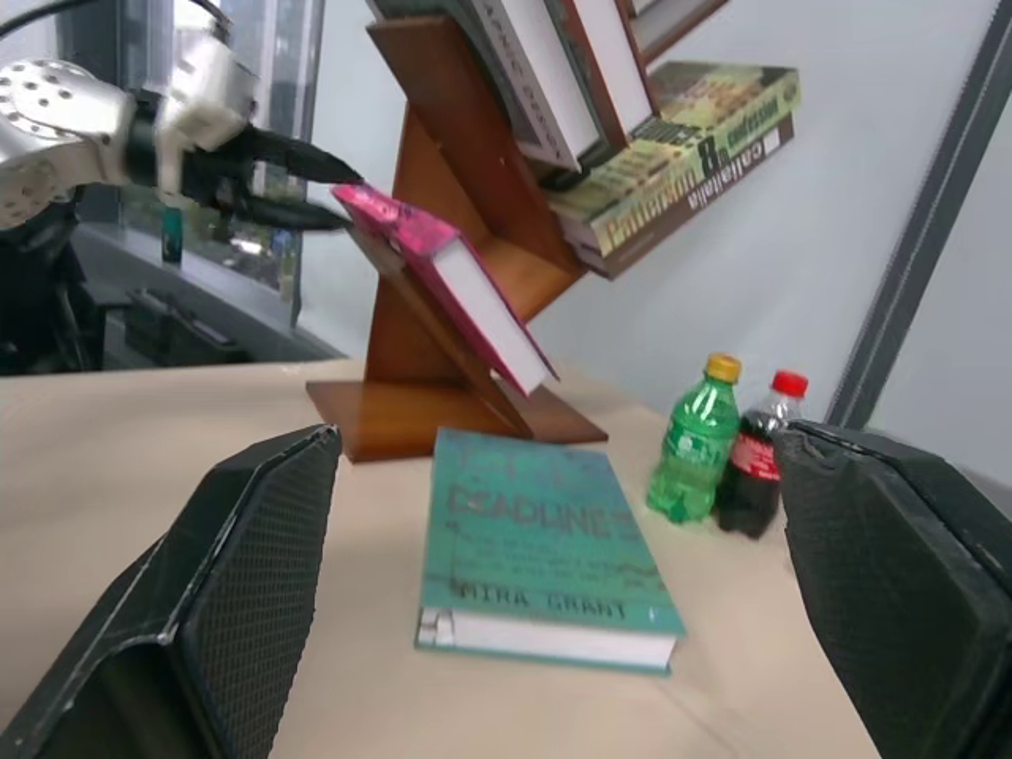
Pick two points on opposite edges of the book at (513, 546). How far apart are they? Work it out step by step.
Physical span ≈ 16.0 cm
Edges: (427, 537), (651, 561)
Apparent span = √((651 − 427)² + (561 − 537)²) = 225 px
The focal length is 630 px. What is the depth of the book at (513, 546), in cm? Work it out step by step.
Distance = focal length × physical span / apparent span = 630 × 16.0 / 225 = 44.8 cm
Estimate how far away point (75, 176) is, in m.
0.393
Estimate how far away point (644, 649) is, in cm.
37.4
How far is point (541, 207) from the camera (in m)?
0.551
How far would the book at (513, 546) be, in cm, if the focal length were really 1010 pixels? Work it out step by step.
Distance = focal length × physical span / apparent span = 1010 × 16.0 / 225 = 71.8 cm
